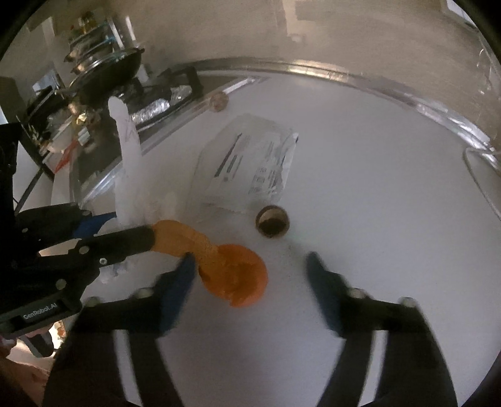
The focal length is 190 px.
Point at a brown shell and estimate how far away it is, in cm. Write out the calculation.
Pixel: (272, 220)
Edges: (255, 223), (289, 220)
Span in pixels = √((289 - 255)² + (223 - 220)²) = 34 px
Actual span ≈ 2.3 cm
Distance = focal length · actual span / span in pixels = 190 · 2.3 / 34 = 12.9 cm
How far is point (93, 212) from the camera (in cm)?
19.6
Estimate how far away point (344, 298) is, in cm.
6.5
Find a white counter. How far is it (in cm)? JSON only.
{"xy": [375, 203], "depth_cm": 13.7}
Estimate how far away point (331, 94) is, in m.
0.261
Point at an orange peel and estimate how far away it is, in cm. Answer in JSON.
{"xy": [235, 275], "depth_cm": 9.7}
